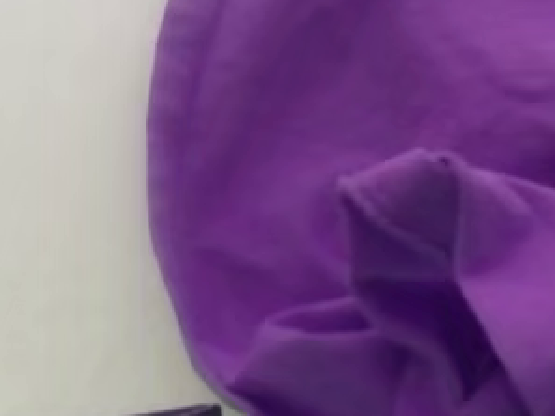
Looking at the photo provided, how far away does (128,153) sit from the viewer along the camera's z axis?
18.5 cm

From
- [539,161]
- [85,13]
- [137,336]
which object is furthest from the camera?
[85,13]

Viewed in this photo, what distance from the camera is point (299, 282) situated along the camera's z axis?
5.81 inches

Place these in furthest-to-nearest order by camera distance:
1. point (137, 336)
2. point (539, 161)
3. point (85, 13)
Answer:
point (85, 13) > point (137, 336) > point (539, 161)

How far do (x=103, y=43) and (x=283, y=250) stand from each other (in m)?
0.097

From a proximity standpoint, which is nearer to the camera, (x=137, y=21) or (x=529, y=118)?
(x=529, y=118)

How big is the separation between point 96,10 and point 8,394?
122 millimetres

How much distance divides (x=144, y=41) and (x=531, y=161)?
12.2 centimetres

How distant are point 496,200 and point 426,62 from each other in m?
0.054

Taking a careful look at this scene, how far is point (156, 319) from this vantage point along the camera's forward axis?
0.556ft

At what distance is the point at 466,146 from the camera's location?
144 millimetres

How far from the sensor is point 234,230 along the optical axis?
0.511ft

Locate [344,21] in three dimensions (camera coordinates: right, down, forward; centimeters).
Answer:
(1.6, -4.9, 16.4)

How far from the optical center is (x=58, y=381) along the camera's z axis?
0.169 m

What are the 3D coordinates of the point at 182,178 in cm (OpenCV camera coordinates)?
(-2.5, -0.8, 16.4)

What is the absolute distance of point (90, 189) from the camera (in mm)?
183

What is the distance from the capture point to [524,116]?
0.139m

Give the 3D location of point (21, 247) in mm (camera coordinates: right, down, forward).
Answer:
(-77, 10, 182)

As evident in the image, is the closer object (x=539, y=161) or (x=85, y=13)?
(x=539, y=161)

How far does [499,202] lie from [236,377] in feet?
0.231

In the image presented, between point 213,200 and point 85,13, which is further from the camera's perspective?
point 85,13

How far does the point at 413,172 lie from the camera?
11.9cm

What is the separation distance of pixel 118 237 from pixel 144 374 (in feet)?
0.126
